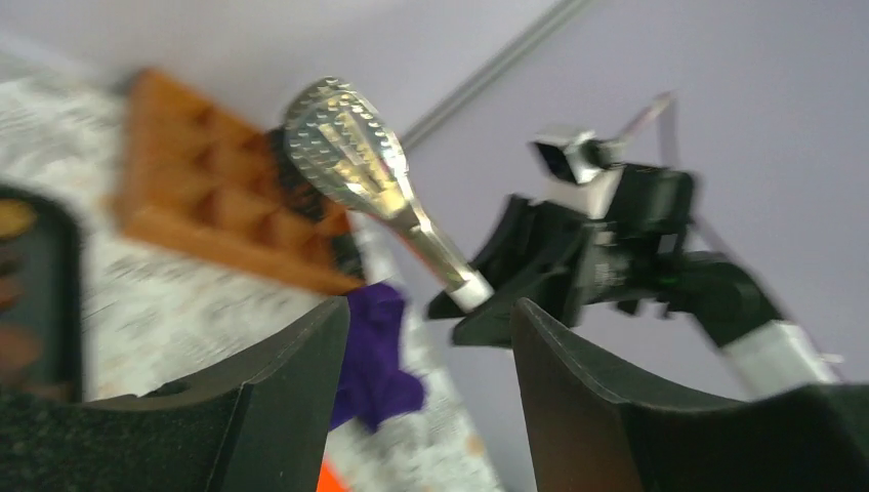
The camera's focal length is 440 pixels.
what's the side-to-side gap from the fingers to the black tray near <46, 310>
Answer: left: 12.3 inches
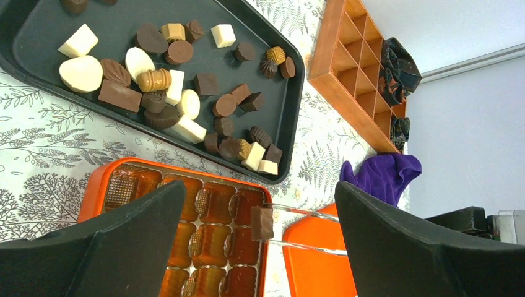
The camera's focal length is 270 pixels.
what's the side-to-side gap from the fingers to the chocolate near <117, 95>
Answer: left: 5.4 inches
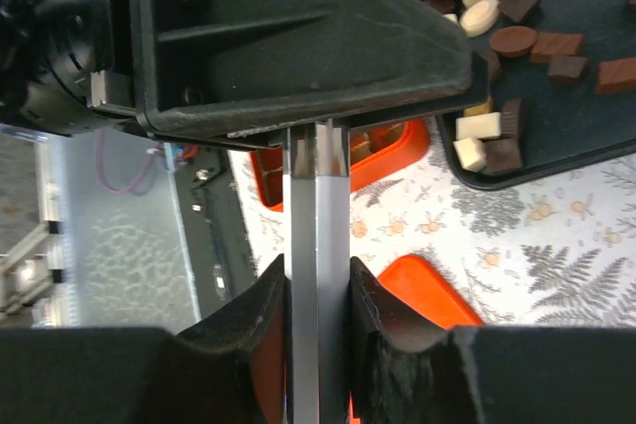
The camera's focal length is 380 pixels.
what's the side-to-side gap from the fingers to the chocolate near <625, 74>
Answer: right: 9.1 inches
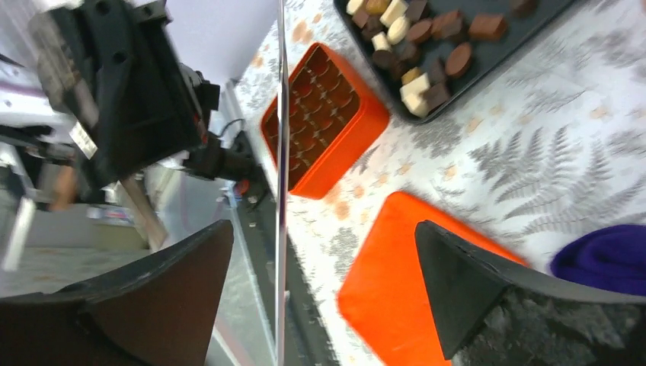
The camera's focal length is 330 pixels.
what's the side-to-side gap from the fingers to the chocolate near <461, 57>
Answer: right: 6.1 inches
